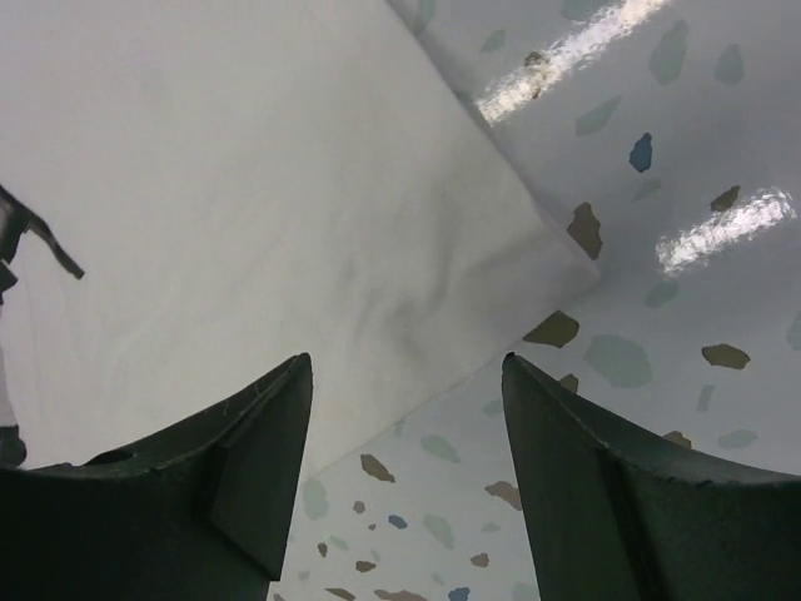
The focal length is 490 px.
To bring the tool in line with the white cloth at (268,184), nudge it left.
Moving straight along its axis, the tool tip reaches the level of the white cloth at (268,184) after 0.084 metres.
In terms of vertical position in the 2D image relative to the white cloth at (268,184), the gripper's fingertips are further down.
